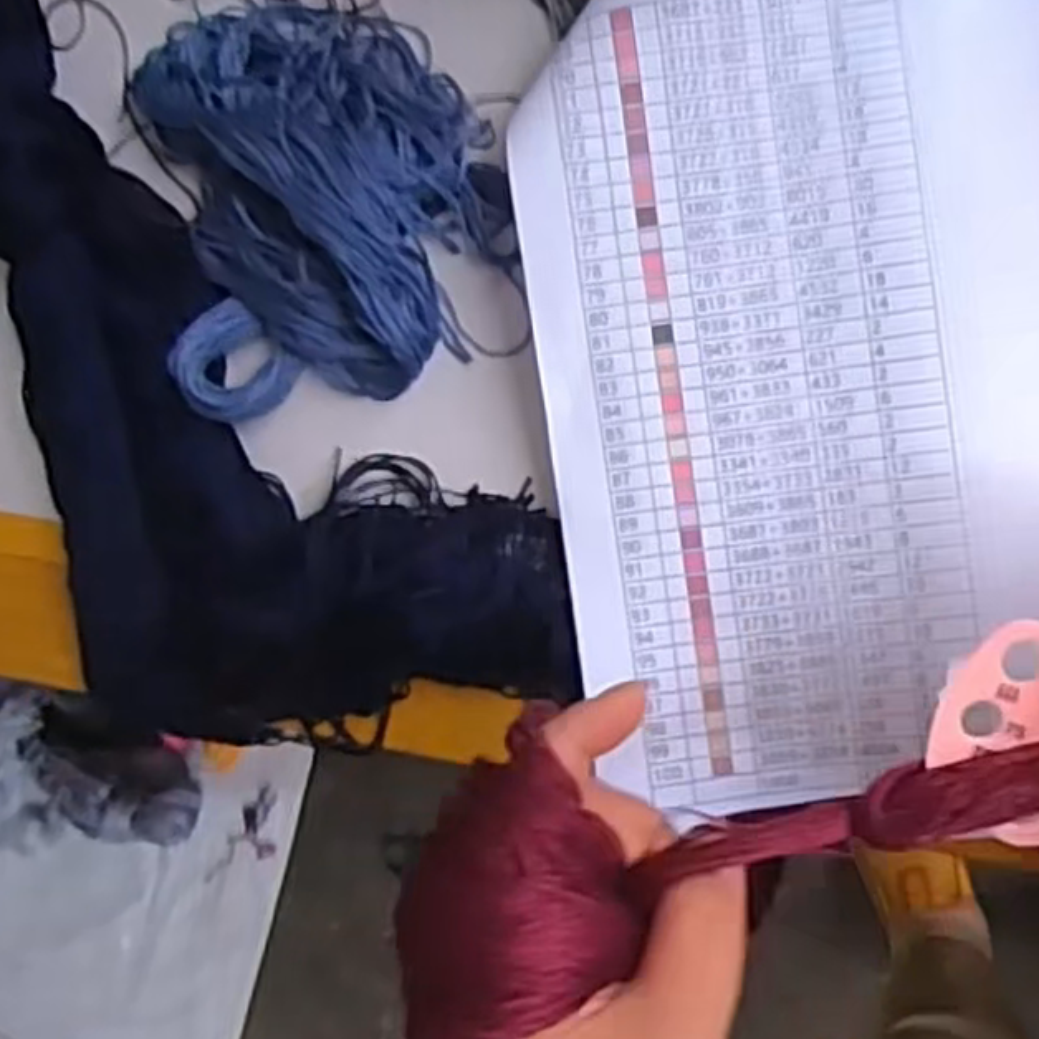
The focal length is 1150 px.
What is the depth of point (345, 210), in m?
0.372
